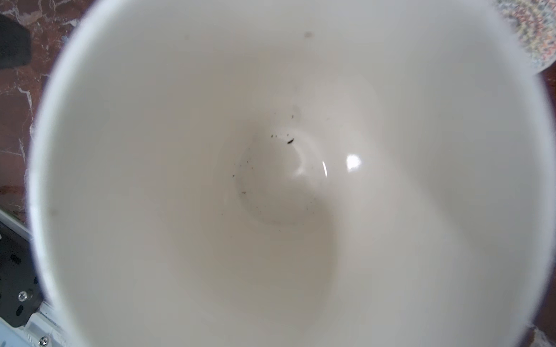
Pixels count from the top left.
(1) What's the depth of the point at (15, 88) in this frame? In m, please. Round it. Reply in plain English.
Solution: The point at (15, 88) appears at a camera distance of 0.31 m.
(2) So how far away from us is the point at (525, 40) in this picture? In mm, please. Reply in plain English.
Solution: The point at (525, 40) sits 252 mm from the camera.
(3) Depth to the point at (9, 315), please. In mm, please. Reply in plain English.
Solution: The point at (9, 315) lies at roughly 245 mm from the camera.
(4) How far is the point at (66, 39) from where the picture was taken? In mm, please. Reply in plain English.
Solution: From the lens, the point at (66, 39) is about 314 mm away.
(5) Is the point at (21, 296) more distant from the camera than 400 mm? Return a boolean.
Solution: False
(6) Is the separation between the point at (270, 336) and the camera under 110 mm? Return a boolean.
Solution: True
